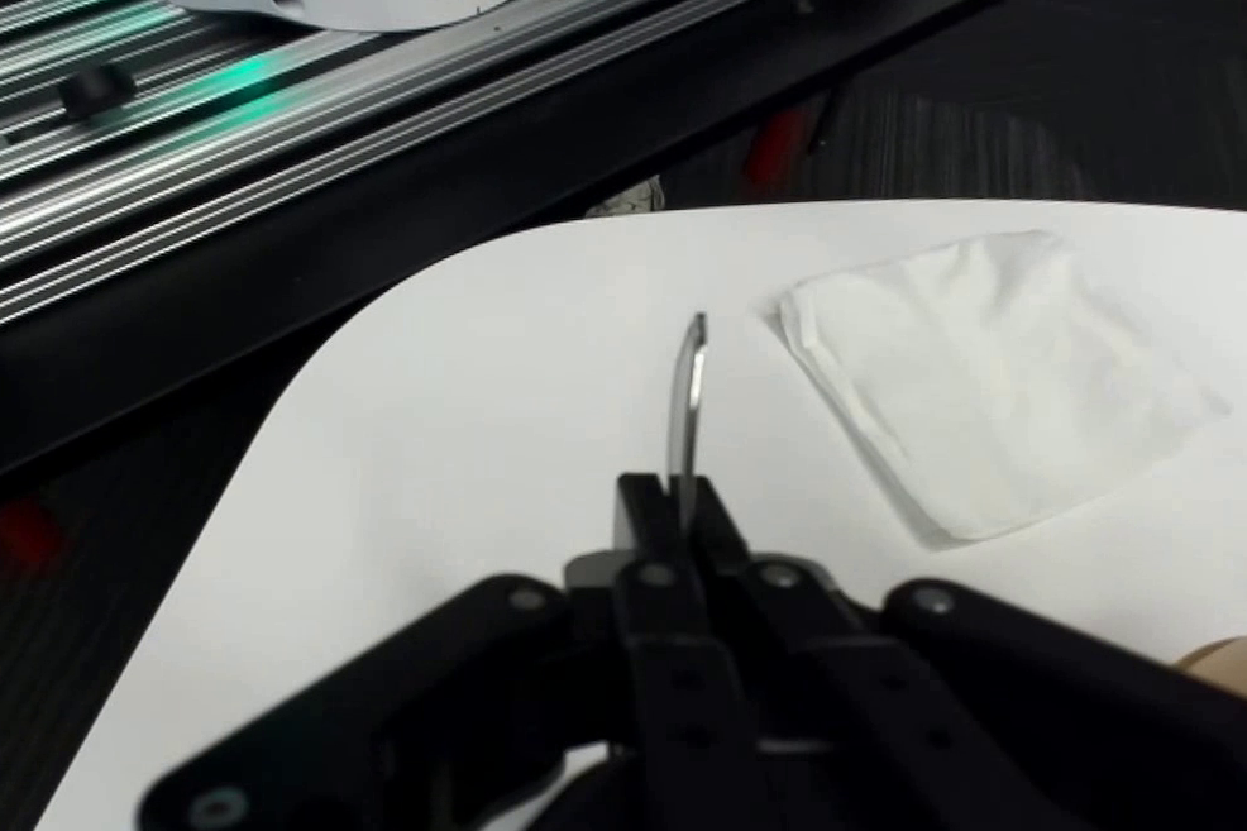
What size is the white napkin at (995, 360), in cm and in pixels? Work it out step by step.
True span ≈ 10.2 cm
Edges: (916, 255), (1097, 496)
Apparent span = √((1097 − 916)² + (496 − 255)²) = 301 px
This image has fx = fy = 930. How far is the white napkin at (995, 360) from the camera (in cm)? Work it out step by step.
Depth = focal length × true span ÷ apparent span = 930 × 10.2 ÷ 301 = 31.5 cm
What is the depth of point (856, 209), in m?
0.36
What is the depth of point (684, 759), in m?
0.09
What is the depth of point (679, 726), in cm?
9.0
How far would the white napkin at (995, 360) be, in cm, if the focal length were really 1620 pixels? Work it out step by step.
Depth = focal length × true span ÷ apparent span = 1620 × 10.2 ÷ 301 = 54.9 cm
